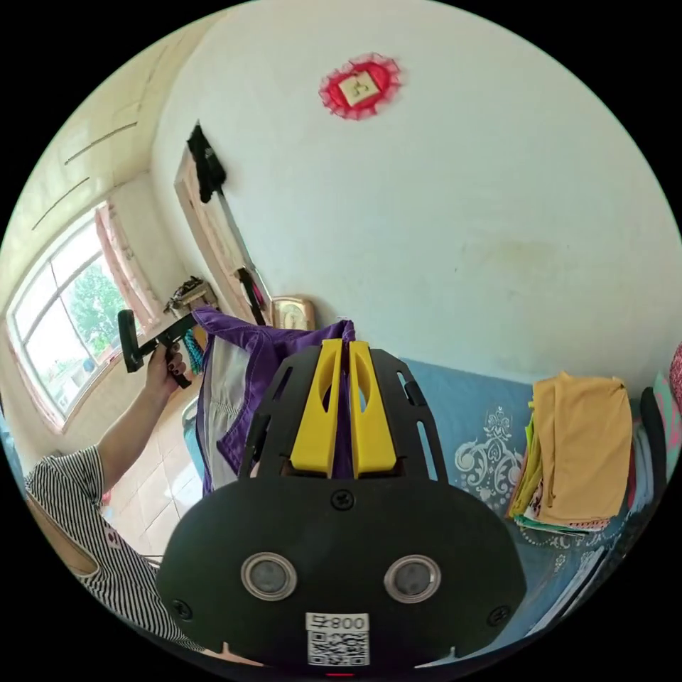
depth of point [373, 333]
The depth is 85.1 cm.
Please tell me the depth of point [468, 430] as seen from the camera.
49.5 cm.
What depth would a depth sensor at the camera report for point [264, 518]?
I'd say 3.8 cm.
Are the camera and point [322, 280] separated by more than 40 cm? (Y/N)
Y
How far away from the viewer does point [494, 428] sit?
Looks like 46.5 cm.
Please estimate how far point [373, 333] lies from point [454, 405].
It comes to 43.8 cm.
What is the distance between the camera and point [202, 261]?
I'd say 160.9 cm.
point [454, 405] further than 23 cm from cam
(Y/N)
Y
